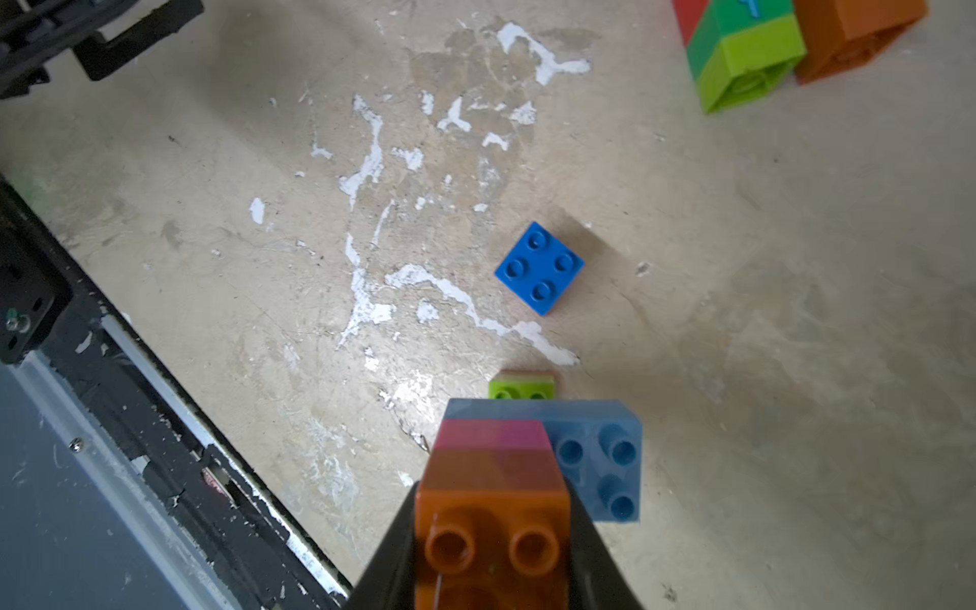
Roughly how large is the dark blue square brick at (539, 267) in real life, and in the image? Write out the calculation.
Actual size ≈ 3.1 cm
Edge pixels: (518, 295), (560, 242)
Size in the image = √((560 - 518)² + (295 - 242)²) = 68 px
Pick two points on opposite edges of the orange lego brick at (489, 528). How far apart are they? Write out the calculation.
Actual size ≈ 3.2 cm
Edge pixels: (415, 528), (569, 528)
Size in the image = 569 - 415 = 154 px
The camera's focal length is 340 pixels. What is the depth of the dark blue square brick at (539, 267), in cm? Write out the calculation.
Depth = focal length · actual size / size in the image = 340 · 3.1 / 68 = 15.5 cm
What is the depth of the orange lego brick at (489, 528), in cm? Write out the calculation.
Depth = focal length · actual size / size in the image = 340 · 3.2 / 154 = 7.1 cm
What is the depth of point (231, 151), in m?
0.247
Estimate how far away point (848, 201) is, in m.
0.176
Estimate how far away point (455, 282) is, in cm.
21.2
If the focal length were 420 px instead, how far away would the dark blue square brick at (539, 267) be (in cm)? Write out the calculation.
Depth = focal length · actual size / size in the image = 420 · 3.1 / 68 = 19.1 cm
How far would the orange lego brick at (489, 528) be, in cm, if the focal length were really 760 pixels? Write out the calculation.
Depth = focal length · actual size / size in the image = 760 · 3.2 / 154 = 15.8 cm
